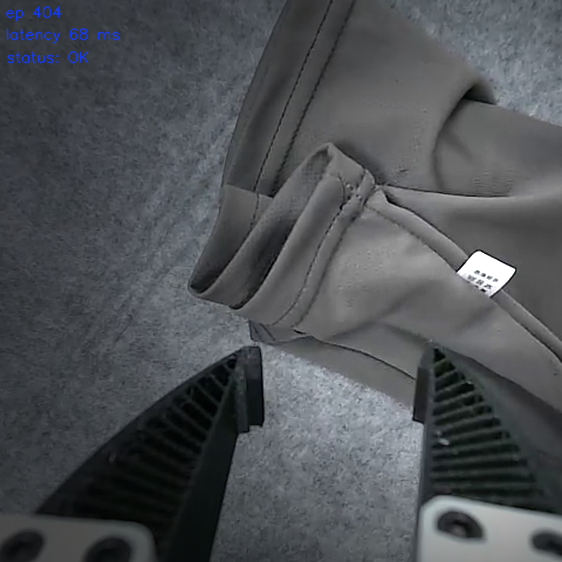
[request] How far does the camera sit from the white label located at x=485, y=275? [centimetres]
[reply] Approx. 17.7 centimeters
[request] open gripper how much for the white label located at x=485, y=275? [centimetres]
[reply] Approx. 1.1 centimeters
